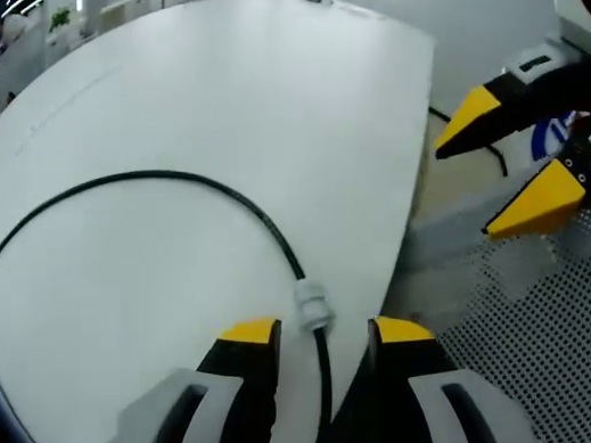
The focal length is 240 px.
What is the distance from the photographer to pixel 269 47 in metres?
0.38

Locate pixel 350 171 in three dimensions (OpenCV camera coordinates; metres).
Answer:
(0.052, -0.048, 0.224)

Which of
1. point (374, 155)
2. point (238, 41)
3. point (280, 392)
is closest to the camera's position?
point (280, 392)

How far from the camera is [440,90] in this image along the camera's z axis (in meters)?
1.61

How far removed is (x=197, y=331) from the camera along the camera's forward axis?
0.445ft

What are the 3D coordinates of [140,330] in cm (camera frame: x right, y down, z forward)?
(-10.8, 7.4, 12.8)

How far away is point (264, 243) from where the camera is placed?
175 millimetres

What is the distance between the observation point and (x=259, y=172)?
20.9cm

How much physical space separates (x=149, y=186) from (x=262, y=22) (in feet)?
1.97

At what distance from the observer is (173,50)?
34.6 centimetres

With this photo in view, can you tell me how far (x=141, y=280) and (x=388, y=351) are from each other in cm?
16.2

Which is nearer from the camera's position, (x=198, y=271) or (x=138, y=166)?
(x=198, y=271)

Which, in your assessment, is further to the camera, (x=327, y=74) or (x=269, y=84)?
(x=327, y=74)

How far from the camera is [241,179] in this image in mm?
203

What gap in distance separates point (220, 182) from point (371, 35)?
0.74m

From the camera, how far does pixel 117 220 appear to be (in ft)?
0.54

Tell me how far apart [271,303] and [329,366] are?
0.06 m

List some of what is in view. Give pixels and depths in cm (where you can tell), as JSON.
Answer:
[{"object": "cable", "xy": [161, 174]}, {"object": "table", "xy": [240, 73], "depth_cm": 30.4}, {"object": "pale gland", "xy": [312, 306], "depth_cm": 14.3}]
